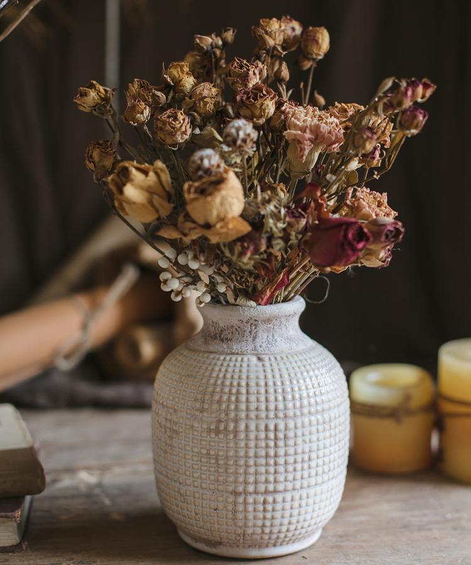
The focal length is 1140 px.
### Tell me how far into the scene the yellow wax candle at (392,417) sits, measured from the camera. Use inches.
38 inches.

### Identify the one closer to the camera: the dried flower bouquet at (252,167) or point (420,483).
The dried flower bouquet at (252,167).

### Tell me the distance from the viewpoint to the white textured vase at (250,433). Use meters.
0.77 meters.

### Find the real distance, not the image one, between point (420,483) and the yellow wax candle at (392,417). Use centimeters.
6 centimeters.

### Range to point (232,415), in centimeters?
77 centimeters.

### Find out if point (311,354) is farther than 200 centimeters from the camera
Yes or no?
No.

